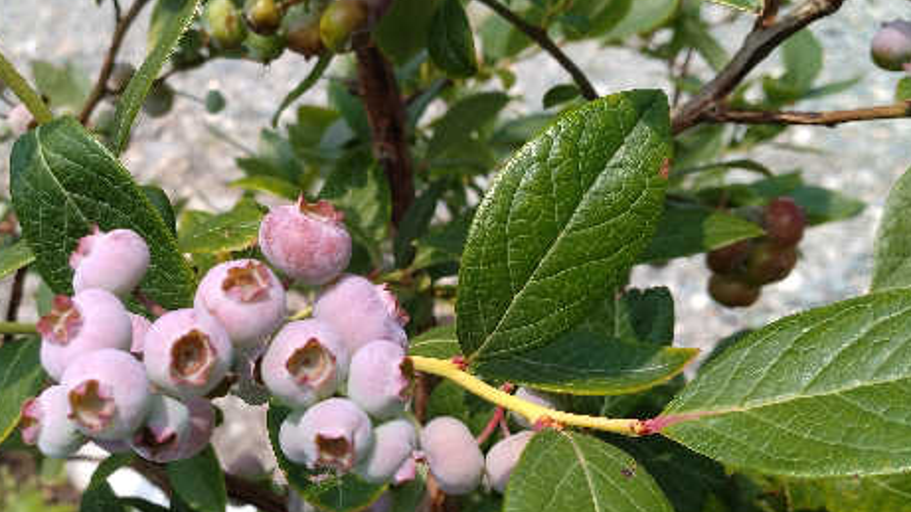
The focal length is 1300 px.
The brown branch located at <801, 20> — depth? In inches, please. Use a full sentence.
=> Along the camera's viewing axis, the brown branch located at <801, 20> is 9.2 inches out.
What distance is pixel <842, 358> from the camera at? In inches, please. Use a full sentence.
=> The camera is separated from pixel <842, 358> by 6.3 inches.
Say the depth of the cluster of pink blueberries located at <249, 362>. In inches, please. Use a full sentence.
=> The depth of the cluster of pink blueberries located at <249, 362> is 7.1 inches.
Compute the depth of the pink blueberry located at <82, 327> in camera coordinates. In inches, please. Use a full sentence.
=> Relative to the camera, the pink blueberry located at <82, 327> sits at a depth of 6.6 inches.
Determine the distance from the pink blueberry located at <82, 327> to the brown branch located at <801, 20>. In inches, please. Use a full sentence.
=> The brown branch located at <801, 20> lies at a distance from the pink blueberry located at <82, 327> of about 5.8 inches.
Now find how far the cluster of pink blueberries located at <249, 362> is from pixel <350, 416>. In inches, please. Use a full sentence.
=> The actual distance between pixel <350, 416> and the cluster of pink blueberries located at <249, 362> is close to 0.8 inches.
